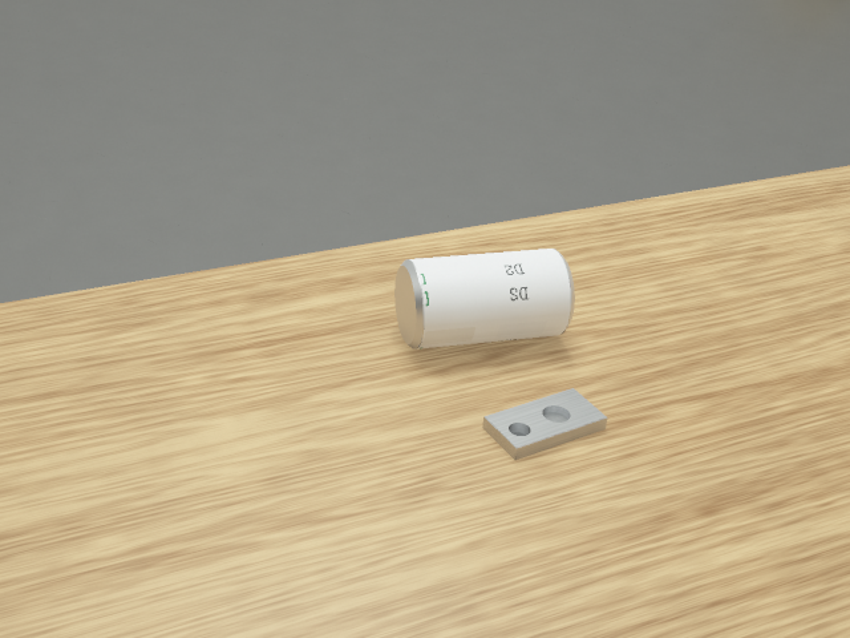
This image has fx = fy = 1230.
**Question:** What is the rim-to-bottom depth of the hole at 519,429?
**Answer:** 8 mm

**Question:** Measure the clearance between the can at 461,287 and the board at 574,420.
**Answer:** 61 mm

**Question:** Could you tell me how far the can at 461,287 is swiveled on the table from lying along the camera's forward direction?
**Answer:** 71 deg

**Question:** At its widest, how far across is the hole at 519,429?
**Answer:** 15 mm

